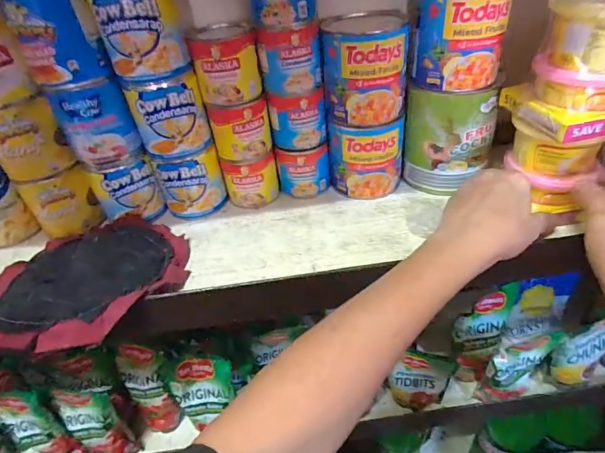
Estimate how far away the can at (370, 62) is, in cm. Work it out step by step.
Edges: (364, 12), (364, 127)
Actual span: about 11.8 cm
Span in the image = 127 - 12 = 115 px
Focal length: about 390 px
Distance from the camera = focal length * actual span / span in the image = 390 * 11.8 / 115 = 40.0 cm
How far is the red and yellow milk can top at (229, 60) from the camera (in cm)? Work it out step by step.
Edges: (220, 25), (232, 106)
Actual span: about 8.2 cm
Span in the image = sqrt((232 - 220)^2 + (106 - 25)^2) = 82 px
Distance from the camera = focal length * actual span / span in the image = 390 * 8.2 / 82 = 39.0 cm
